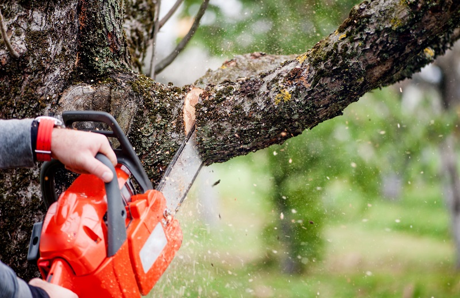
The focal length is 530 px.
Not the length, the width: how wide is the chainsaw guide bar, in inches?
The width across the chainsaw guide bar works out to 2.1 in.
what's the real distance the chainsaw top handle at (117, 133) to the red and white wristband at (45, 137)
(in inches)
The distance separating the chainsaw top handle at (117, 133) and the red and white wristband at (45, 137) is roughly 4.2 in.
Compare the depth of the chainsaw guide bar and the red and white wristband; which is closer to the camera?
Of the two, the chainsaw guide bar and the red and white wristband, the one nearest the camera is the red and white wristband.
How far from the camera would you say the chainsaw top handle at (117, 133) is, in inches?
In camera coordinates, the chainsaw top handle at (117, 133) has a depth of 30.2 in.
